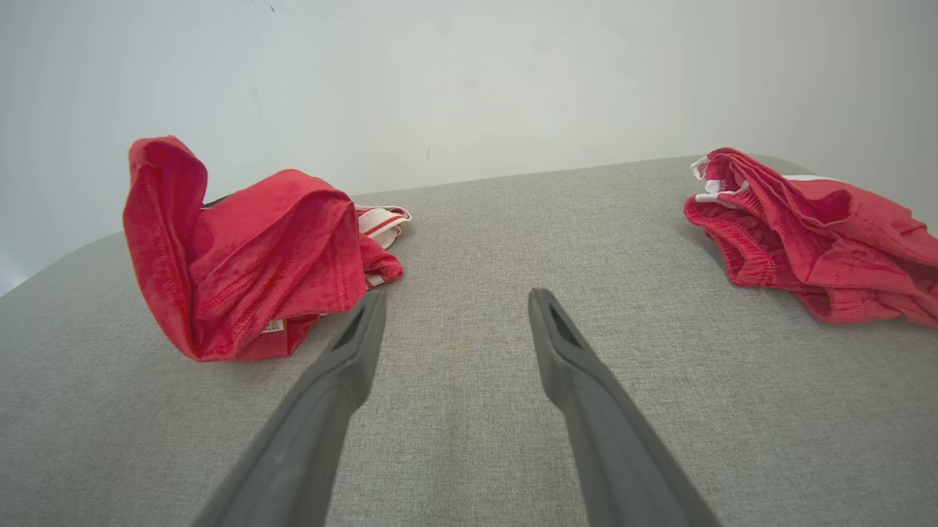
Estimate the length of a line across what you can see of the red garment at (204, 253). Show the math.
Real size ≈ 10.8 cm
Opposite edges: (144, 296), (312, 178)
Size in pixels = √((312 − 144)² + (296 − 178)²) = 205 px
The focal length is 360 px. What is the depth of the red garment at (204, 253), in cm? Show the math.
Depth = focal length × real size ÷ size in pixels = 360 × 10.8 ÷ 205 = 19.0 cm
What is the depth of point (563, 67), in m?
0.521
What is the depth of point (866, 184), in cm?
57.2
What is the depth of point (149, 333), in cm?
28.0
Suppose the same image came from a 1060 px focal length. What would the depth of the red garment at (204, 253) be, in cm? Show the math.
Depth = focal length × real size ÷ size in pixels = 1060 × 10.8 ÷ 205 = 55.8 cm
